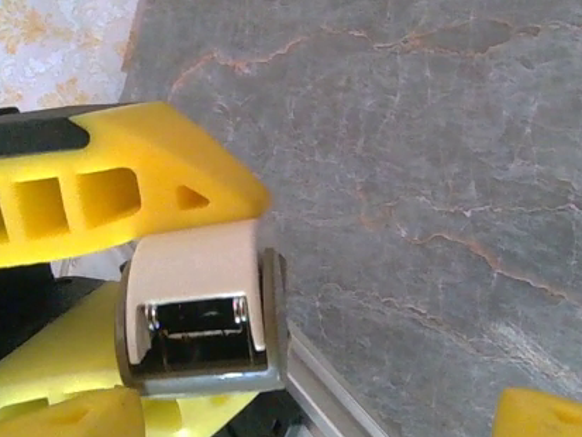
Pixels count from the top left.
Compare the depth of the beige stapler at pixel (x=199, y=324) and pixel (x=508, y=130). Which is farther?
pixel (x=508, y=130)

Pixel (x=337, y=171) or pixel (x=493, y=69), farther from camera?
pixel (x=337, y=171)

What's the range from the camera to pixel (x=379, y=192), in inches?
12.0 inches

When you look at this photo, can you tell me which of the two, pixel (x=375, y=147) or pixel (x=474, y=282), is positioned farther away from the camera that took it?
pixel (x=375, y=147)

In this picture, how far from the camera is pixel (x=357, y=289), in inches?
12.4 inches

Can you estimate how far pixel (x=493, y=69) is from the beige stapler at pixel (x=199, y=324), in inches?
8.3 inches

